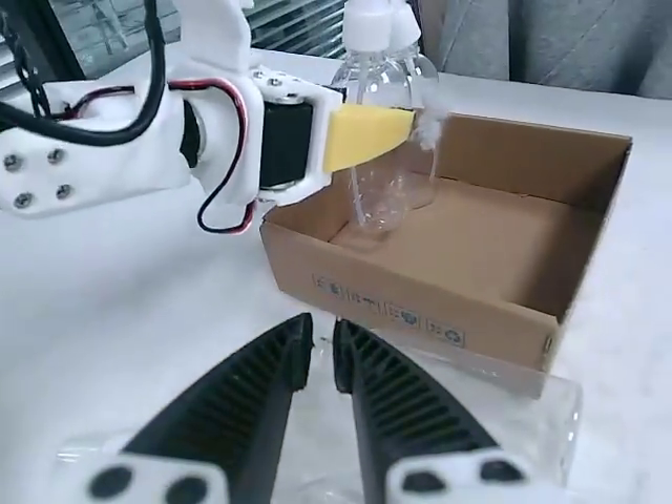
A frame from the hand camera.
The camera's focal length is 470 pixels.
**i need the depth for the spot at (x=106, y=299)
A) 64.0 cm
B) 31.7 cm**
B) 31.7 cm

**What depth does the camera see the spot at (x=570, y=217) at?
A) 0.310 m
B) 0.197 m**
A) 0.310 m

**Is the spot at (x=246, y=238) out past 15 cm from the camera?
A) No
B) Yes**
B) Yes

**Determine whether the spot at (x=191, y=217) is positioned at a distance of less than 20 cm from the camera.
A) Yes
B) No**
B) No

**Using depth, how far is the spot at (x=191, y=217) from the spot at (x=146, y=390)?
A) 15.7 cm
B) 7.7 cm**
A) 15.7 cm

